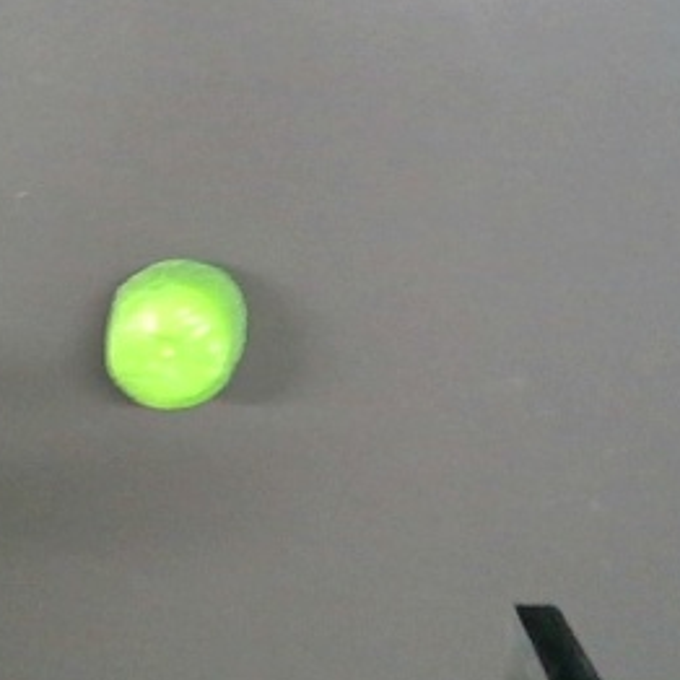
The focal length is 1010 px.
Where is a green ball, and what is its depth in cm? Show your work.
Position in the image: (180, 310)
Edge pixels: (176, 260), (176, 408)
Size in pixels = 408 - 260 = 148 px
Physical size ≈ 7.7 cm
Distance = focal length × physical size / size in pixels = 1010 × 7.7 / 148 = 52.5 cm
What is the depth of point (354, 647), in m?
0.595
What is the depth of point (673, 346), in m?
0.558
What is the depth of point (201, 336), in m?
0.490
